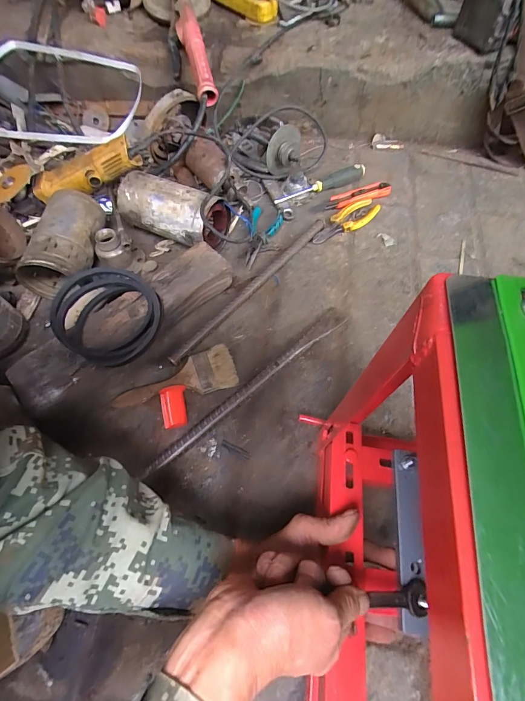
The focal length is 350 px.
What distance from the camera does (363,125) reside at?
797mm

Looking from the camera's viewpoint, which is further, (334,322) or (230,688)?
(334,322)

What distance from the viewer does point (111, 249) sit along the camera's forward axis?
0.615m

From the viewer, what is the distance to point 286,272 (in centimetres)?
65.2

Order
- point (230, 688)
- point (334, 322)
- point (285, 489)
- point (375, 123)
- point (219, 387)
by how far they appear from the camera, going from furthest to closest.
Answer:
point (375, 123) → point (334, 322) → point (219, 387) → point (285, 489) → point (230, 688)

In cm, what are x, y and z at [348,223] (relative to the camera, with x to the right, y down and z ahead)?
(17.2, -25.4, 69.3)

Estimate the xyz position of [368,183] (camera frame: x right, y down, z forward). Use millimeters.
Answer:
(226, -357, 744)

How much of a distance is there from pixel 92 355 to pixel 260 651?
38.9 cm

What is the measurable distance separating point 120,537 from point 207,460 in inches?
8.10

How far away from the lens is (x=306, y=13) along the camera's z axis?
2.493ft

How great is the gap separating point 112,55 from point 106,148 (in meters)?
0.302

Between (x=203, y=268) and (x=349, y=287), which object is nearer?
(x=203, y=268)

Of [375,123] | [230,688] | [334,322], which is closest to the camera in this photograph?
[230,688]

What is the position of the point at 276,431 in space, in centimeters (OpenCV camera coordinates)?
(2.0, 12.0, 51.4)

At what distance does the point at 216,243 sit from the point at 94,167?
28.1cm

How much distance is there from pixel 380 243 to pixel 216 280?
33.9 centimetres

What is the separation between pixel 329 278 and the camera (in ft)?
2.114

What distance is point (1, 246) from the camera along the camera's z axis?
62.1 cm

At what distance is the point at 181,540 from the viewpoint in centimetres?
32.4

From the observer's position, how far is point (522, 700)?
10.2 centimetres

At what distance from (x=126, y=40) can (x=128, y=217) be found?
0.548m

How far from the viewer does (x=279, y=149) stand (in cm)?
70.5
